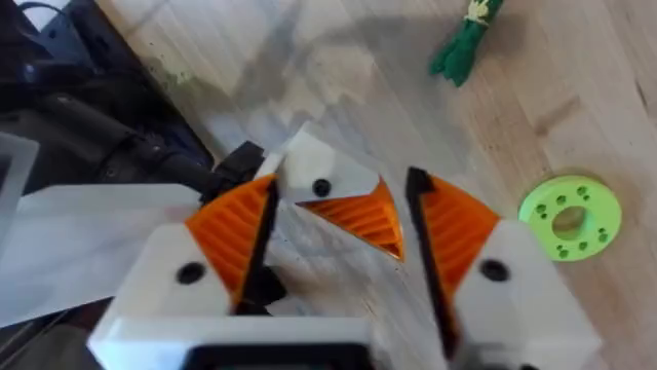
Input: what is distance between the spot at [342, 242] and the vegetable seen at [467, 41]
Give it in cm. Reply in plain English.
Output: distance from the spot at [342, 242] to the vegetable seen at [467, 41] is roughly 23.7 centimeters
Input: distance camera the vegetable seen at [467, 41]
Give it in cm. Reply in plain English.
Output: The range from the camera to the vegetable seen at [467, 41] is 32.5 centimeters.
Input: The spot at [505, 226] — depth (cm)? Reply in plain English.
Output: The estimated depth of the spot at [505, 226] from the camera is 13.5 centimeters.
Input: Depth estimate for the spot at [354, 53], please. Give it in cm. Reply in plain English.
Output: In camera coordinates, the spot at [354, 53] has a depth of 35.8 centimeters.
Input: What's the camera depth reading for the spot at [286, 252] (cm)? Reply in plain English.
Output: From where the picture was taken, the spot at [286, 252] is about 43.1 centimeters away.
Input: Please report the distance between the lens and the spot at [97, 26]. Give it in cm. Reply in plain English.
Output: Looking through the camera, the spot at [97, 26] is about 37.1 centimeters away.
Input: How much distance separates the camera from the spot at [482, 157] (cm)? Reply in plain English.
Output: In this image, the depth of the spot at [482, 157] is roughly 37.6 centimeters.
